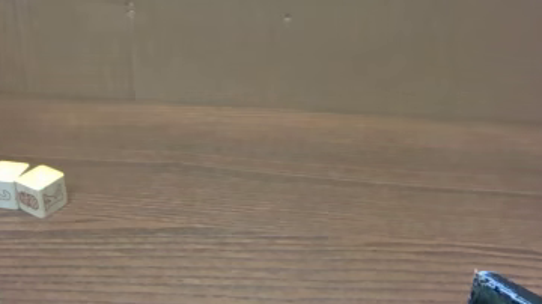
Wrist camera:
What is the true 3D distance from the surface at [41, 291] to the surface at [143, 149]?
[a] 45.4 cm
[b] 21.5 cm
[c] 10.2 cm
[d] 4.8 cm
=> b
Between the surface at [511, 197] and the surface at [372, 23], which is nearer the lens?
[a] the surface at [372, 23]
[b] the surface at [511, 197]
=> b
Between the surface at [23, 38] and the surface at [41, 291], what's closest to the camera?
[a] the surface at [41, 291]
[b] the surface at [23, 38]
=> a
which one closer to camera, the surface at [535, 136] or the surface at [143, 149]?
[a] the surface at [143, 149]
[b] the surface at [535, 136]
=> a
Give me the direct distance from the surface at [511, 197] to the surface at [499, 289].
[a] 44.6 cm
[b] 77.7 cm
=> a
